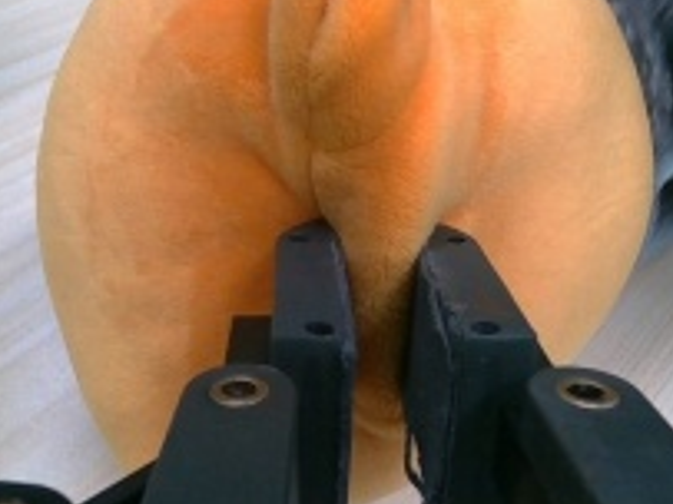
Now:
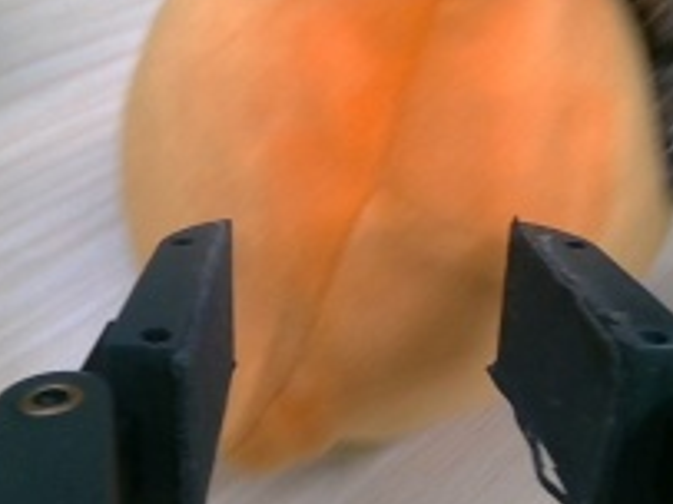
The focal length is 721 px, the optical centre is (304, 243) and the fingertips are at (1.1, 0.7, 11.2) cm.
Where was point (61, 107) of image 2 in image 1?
[13, 122]
